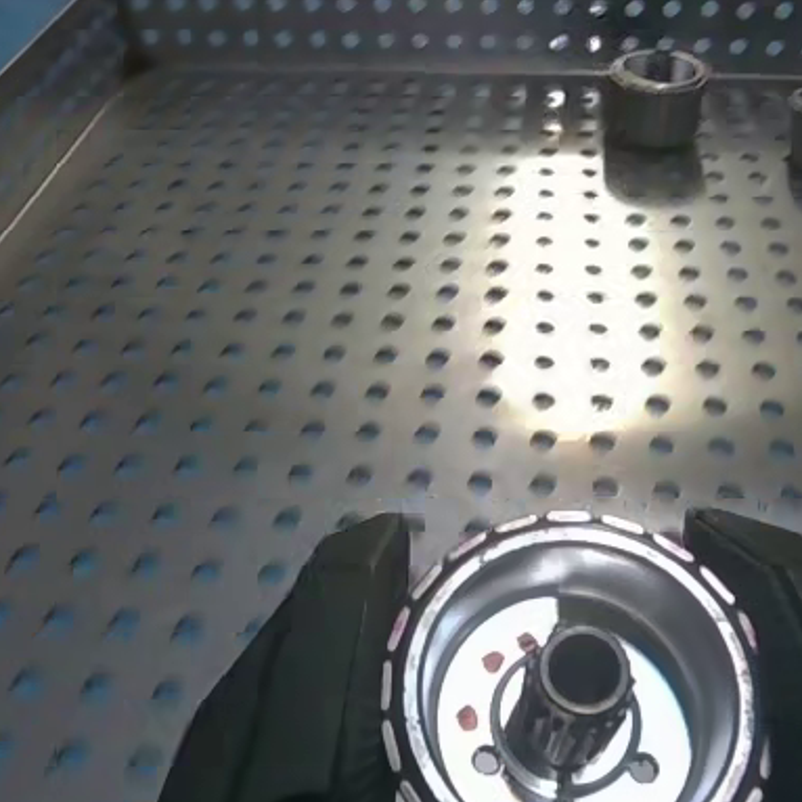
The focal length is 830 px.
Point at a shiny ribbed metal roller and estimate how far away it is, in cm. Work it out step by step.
Pixel: (656, 86)
Opposite edges: (656, 51), (656, 149)
Apparent size = 149 − 51 = 98 px
True size ≈ 3.7 cm
Distance = focal length × true size ÷ apparent size = 830 × 3.7 ÷ 98 = 31.3 cm
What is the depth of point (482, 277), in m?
0.267
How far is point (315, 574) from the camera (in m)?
0.088
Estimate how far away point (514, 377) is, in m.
0.236
